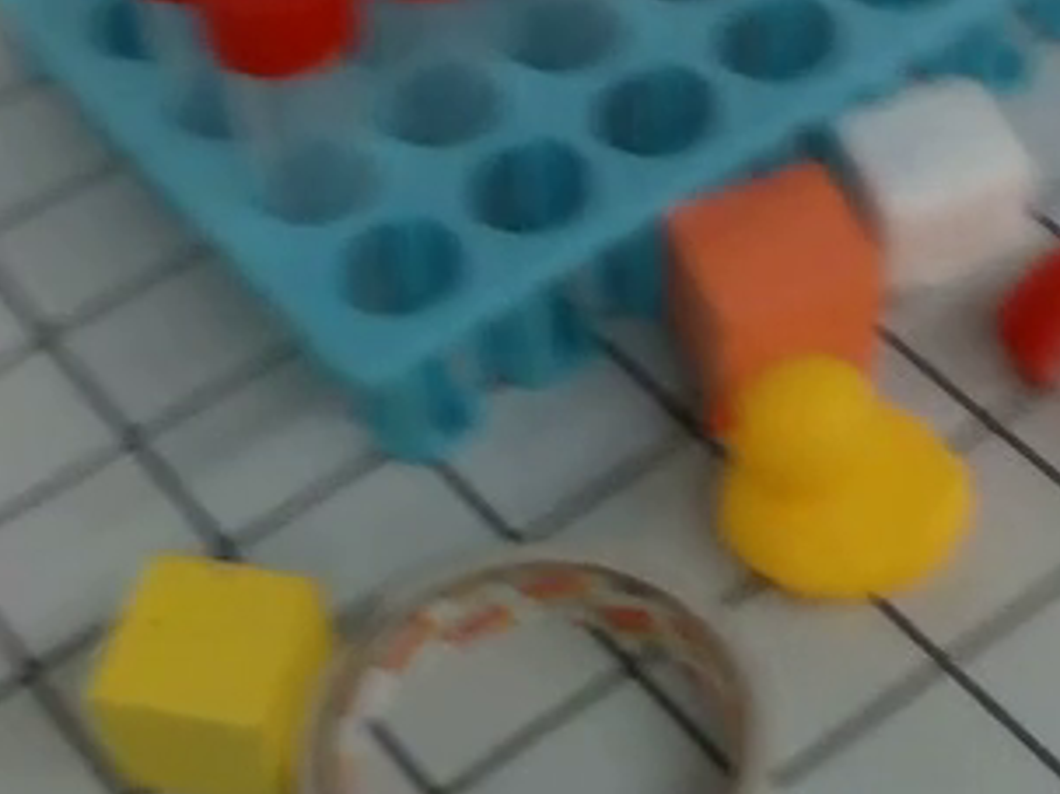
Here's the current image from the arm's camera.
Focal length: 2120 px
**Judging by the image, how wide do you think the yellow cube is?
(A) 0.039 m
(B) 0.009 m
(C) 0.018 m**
(A) 0.039 m

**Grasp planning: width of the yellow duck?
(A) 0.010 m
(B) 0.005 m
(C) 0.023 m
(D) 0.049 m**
(D) 0.049 m

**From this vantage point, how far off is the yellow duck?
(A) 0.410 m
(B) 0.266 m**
(A) 0.410 m

